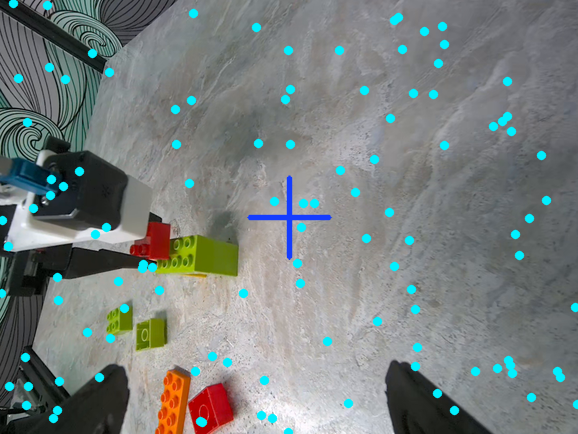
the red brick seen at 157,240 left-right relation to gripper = left
